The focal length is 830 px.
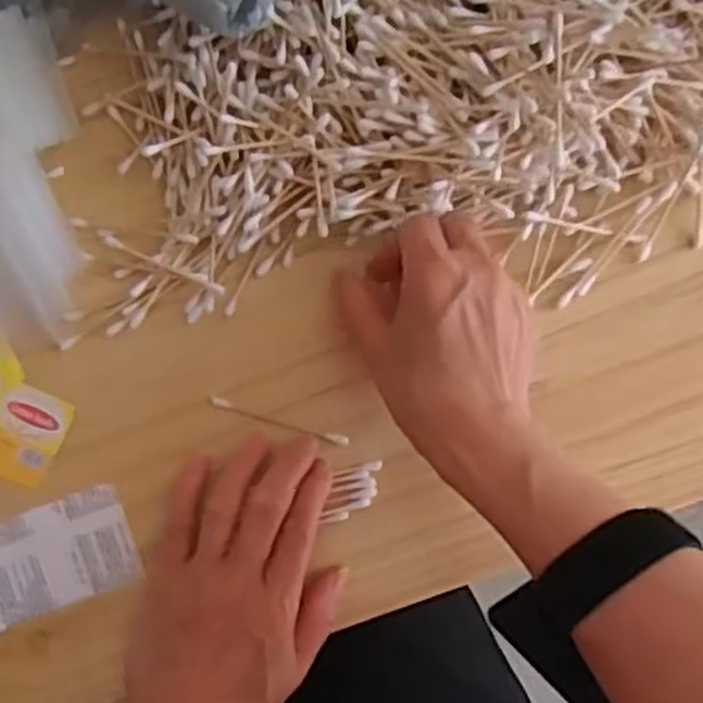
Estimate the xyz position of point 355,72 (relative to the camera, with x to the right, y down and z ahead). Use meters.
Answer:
(-0.003, -0.135, 0.428)

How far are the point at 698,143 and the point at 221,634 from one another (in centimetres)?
34.4

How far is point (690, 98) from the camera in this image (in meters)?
0.47

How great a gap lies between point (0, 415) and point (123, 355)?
0.238 feet

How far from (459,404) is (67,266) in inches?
8.12

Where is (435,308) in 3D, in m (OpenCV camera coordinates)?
(0.032, -0.017, 0.380)

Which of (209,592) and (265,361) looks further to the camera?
(265,361)

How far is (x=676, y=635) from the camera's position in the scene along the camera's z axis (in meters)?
0.30

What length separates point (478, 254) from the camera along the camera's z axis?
396mm

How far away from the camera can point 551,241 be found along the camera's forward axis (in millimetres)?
460

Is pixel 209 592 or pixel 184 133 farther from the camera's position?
pixel 184 133

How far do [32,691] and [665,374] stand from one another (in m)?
0.36

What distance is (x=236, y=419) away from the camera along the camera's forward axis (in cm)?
43.1

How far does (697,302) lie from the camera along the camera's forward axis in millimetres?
479

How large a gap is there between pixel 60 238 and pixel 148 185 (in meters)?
0.06

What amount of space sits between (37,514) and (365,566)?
0.17 metres

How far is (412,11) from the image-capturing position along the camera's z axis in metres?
0.44

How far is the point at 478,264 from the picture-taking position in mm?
388

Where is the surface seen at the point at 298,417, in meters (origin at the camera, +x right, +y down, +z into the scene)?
(-0.031, 0.036, 0.436)

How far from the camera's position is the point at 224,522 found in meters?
0.40
